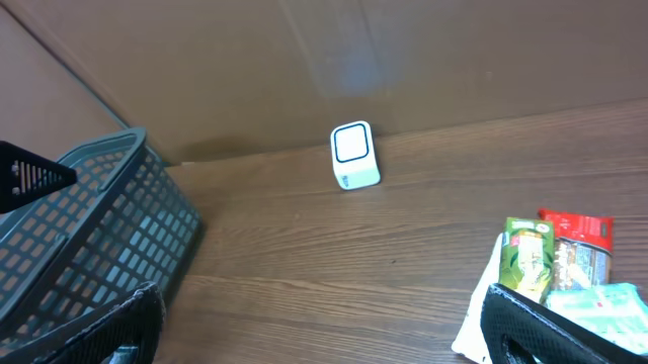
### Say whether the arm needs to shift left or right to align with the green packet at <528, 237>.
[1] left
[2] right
[2] right

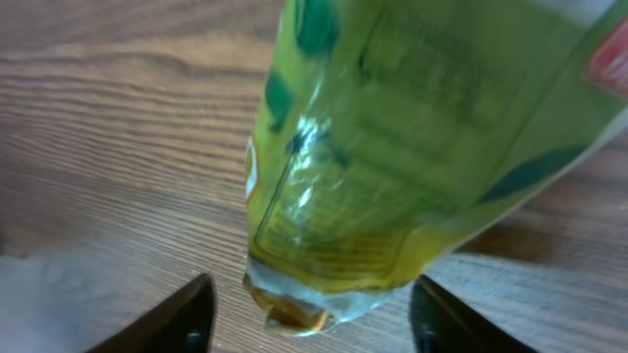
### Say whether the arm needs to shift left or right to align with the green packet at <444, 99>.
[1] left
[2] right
[2] right

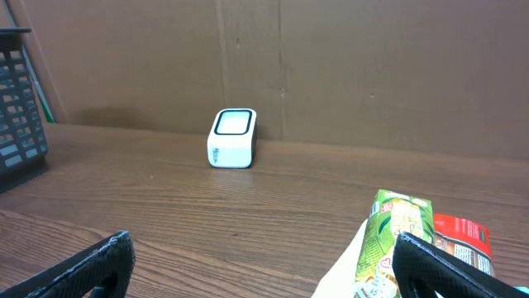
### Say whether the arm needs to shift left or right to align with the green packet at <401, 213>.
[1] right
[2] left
[1] right

